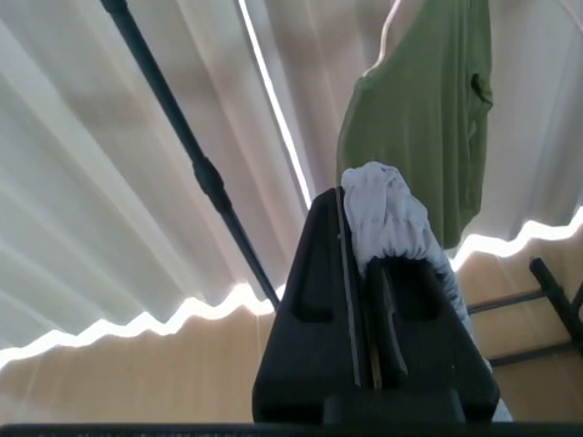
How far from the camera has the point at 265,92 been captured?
71.0 centimetres

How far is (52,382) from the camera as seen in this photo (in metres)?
1.362

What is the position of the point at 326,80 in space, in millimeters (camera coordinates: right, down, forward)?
(63, -249, 710)

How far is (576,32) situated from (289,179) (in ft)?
2.023

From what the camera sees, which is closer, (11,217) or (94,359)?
(11,217)

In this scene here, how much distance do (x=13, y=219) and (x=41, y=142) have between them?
25.9 centimetres

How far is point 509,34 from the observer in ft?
2.231

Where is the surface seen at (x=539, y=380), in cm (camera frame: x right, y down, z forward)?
(64.3, 42.1, 97.1)

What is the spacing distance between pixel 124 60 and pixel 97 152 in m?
0.214

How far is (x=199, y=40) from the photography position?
0.650 m

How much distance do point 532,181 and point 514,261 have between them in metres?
0.300

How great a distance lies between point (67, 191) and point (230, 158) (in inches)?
14.39

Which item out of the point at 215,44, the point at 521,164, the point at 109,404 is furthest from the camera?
the point at 109,404

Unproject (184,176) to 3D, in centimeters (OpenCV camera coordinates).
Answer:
(-22.9, -9.0, 86.3)

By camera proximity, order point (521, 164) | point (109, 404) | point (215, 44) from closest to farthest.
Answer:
point (215, 44) < point (521, 164) < point (109, 404)

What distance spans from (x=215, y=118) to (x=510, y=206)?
78.8cm

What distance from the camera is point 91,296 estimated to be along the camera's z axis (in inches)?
47.14

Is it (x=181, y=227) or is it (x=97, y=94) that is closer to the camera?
(x=97, y=94)

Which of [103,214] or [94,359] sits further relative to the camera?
[94,359]

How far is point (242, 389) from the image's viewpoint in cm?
114.2

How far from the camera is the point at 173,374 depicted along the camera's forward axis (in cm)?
124.9

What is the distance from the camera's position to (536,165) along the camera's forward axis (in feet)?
2.999

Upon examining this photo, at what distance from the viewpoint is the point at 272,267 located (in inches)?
45.12
